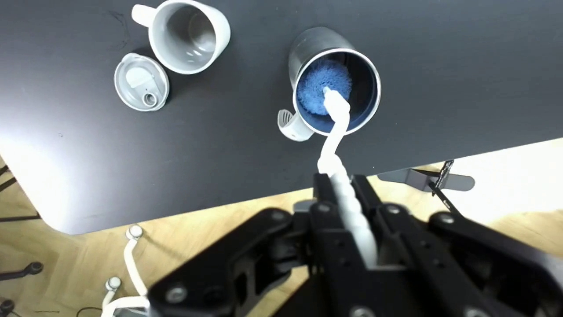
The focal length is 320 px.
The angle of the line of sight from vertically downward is 25°.
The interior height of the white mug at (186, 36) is 125 millimeters.
